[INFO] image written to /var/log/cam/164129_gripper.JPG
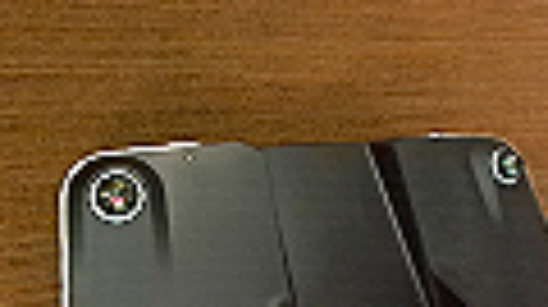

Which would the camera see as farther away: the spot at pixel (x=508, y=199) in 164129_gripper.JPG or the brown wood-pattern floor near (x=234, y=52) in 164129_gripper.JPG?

brown wood-pattern floor near (x=234, y=52) in 164129_gripper.JPG

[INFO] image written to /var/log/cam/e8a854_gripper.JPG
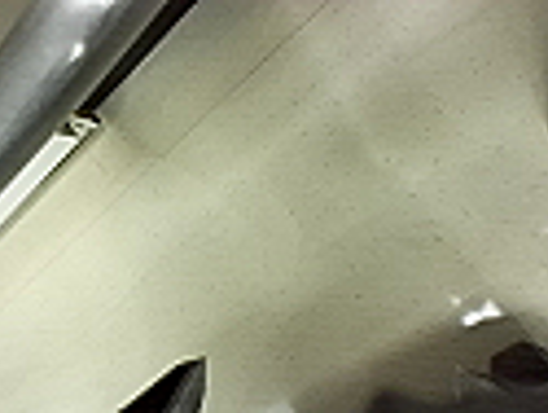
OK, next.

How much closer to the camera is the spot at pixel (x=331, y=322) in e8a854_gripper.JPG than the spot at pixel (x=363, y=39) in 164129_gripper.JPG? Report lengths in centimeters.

25.8

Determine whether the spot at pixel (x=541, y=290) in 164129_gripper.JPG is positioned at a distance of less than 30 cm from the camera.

No.

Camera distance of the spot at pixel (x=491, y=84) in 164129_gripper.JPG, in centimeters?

99.9

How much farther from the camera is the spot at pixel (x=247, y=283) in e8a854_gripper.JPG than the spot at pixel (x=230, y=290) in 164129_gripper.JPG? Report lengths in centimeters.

29.9

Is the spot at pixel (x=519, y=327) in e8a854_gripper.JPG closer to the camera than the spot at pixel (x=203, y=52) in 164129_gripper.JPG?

Yes.

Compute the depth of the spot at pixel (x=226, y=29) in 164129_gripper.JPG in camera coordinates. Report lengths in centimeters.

85.7

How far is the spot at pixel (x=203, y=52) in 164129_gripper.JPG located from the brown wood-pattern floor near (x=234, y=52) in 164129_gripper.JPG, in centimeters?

6.4

